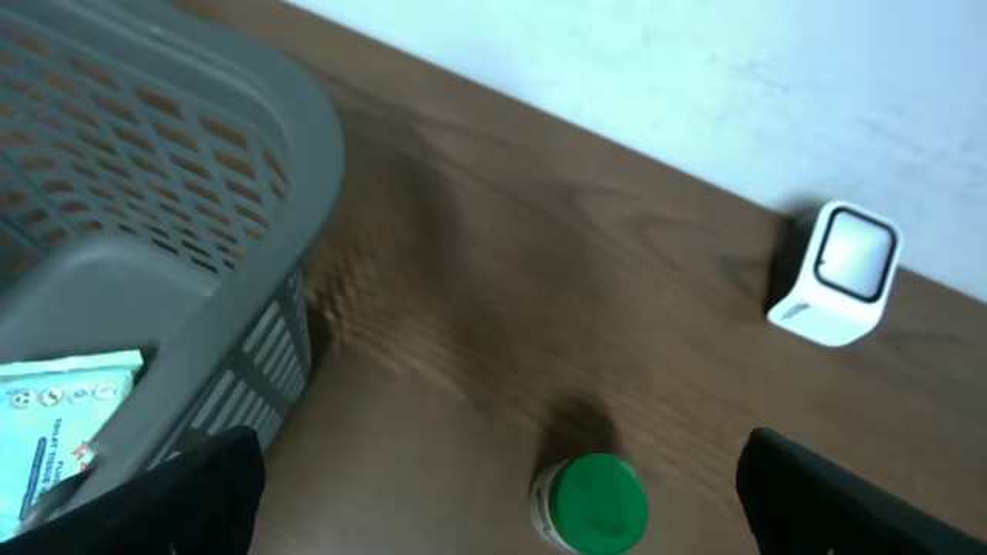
**Question:** How far are the pincers' tips from the pale blue packet at column 70, row 409?
A: 0.81 m B: 0.38 m
**Answer:** B

**Question:** With 0.12 m more along my pointing direction, would I still be short of the grey basket at column 170, row 278?
A: Yes B: No
**Answer:** A

**Question:** Operator question: is the grey basket at column 170, row 278 to the gripper's left in this view?
A: Yes B: No
**Answer:** A

